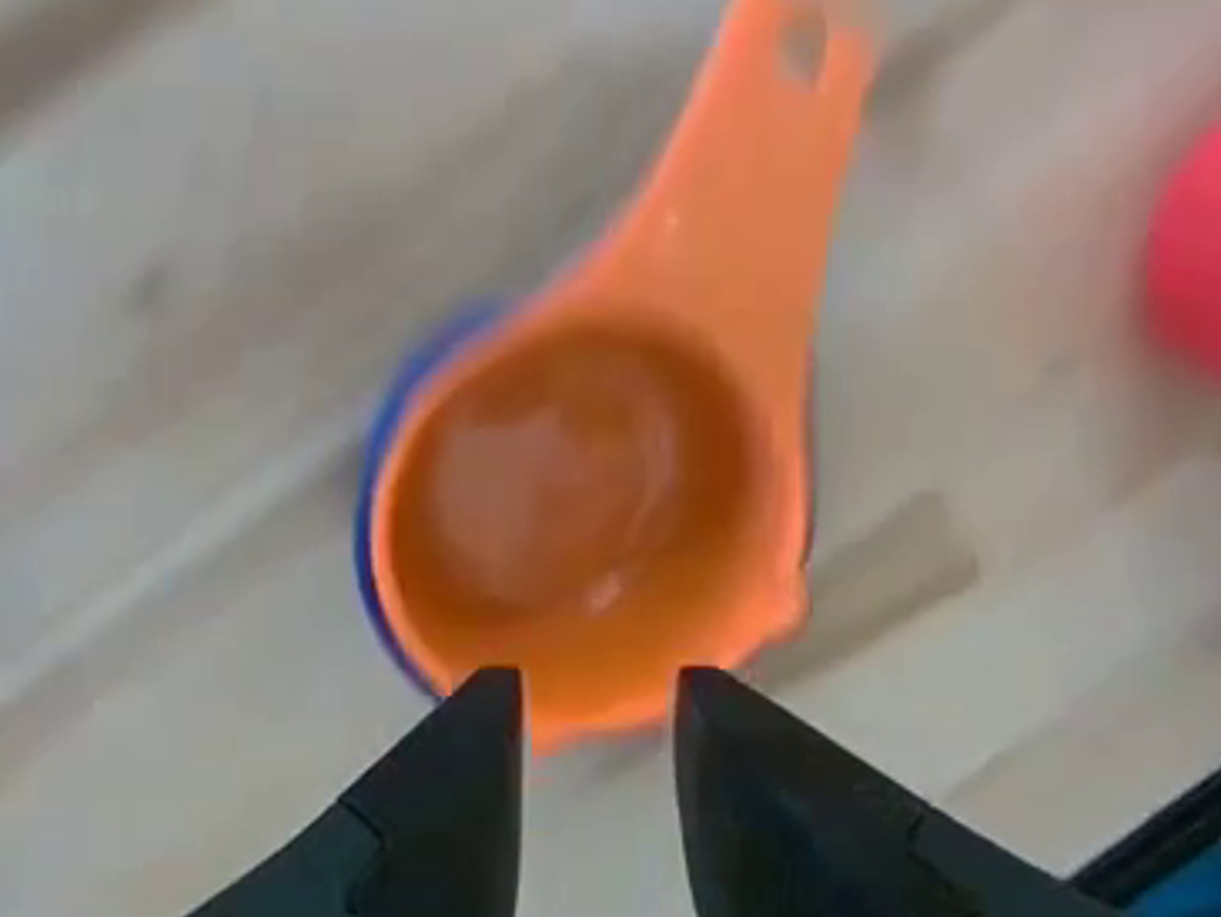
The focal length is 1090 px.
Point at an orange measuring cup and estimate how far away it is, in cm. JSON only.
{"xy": [583, 517], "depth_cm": 23.5}
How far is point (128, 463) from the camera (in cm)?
23.4
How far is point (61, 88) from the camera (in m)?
0.211
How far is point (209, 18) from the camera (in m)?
0.212
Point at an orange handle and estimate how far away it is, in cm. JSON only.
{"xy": [717, 252], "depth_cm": 18.7}
